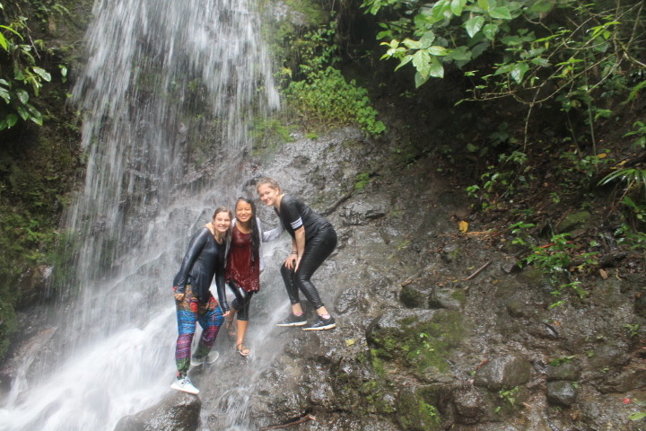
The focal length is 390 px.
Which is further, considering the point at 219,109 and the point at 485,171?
the point at 219,109

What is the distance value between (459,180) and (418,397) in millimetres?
3448

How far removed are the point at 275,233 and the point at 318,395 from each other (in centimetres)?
164

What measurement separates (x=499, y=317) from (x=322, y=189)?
11.5 feet

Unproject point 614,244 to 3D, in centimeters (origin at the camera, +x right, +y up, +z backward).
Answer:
(275, -28, -368)

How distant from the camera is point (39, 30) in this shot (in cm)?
612

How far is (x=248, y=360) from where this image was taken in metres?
4.27

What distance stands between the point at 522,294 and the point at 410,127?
3771 millimetres

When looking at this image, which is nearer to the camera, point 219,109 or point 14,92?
point 14,92

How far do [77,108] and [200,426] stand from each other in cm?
544

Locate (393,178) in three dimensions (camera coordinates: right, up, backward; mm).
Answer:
(1158, 612, -6391)

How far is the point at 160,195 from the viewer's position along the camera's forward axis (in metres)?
6.65

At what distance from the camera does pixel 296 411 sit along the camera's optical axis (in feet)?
11.7

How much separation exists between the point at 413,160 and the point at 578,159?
8.06 ft

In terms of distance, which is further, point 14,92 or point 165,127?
point 165,127

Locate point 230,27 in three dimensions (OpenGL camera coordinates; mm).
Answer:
(-1884, 3813, -7887)

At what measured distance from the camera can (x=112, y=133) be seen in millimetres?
6609

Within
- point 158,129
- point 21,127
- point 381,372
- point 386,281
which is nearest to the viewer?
point 381,372

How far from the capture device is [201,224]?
251 inches

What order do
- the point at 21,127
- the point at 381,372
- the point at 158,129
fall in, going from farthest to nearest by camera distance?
the point at 158,129 > the point at 21,127 > the point at 381,372

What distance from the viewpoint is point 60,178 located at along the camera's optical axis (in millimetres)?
6008

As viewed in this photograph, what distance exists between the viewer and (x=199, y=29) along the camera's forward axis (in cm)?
767

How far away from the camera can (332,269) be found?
5.23 metres
